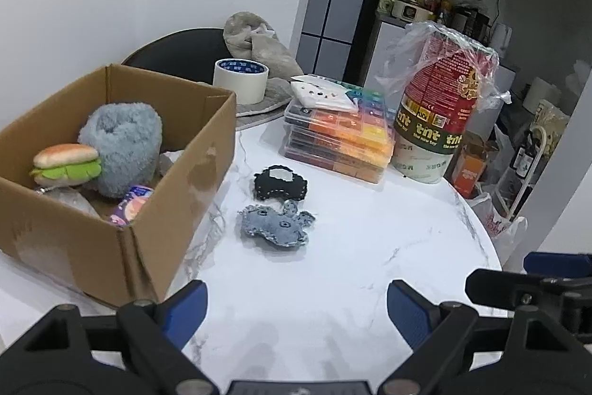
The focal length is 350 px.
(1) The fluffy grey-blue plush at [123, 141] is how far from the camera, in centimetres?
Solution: It's about 27.3 cm away.
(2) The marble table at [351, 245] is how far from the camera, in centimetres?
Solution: It's about 34.0 cm away.
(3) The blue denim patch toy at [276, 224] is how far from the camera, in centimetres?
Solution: It's about 30.9 cm away.
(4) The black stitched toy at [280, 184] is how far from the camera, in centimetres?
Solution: It's about 36.6 cm away.
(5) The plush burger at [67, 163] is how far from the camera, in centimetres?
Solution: It's about 22.2 cm away.
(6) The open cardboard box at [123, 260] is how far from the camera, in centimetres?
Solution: It's about 17.4 cm away.
